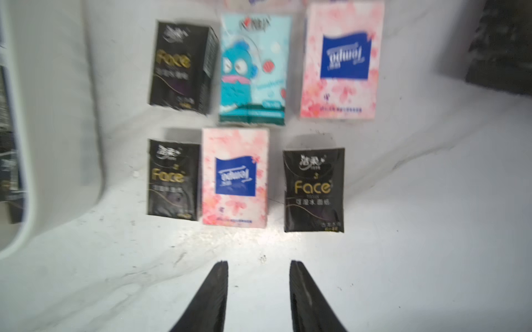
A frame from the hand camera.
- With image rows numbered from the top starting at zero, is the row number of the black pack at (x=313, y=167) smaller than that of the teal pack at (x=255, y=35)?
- No
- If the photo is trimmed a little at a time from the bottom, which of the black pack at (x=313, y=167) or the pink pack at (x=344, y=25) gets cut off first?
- The black pack
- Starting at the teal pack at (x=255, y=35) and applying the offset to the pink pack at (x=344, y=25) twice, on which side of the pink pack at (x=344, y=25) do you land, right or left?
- Right
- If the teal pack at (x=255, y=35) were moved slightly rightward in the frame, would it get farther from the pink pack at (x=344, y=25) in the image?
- No
